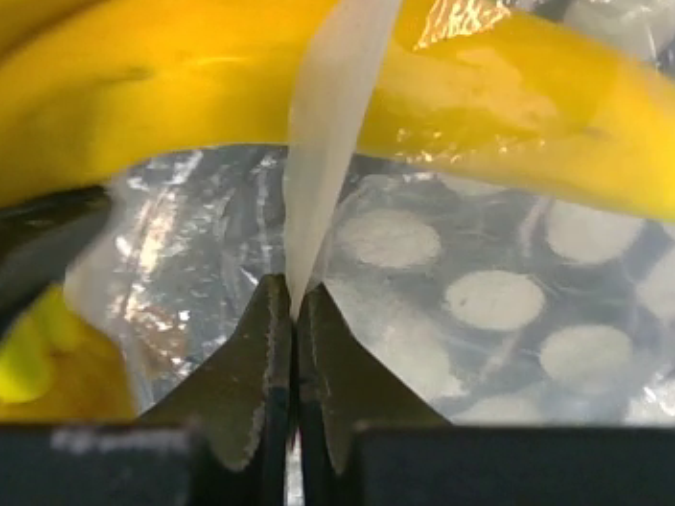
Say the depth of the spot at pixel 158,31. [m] Its depth is about 0.110 metres.
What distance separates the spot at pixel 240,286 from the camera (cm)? It's about 30.3 centimetres away.
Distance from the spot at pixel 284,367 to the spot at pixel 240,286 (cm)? Looks like 20.6 centimetres.
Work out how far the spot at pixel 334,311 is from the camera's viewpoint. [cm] It's 12.3 centimetres away.
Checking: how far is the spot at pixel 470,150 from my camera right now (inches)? It's roughly 4.7 inches from the lens.
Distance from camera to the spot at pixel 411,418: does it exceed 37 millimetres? Yes
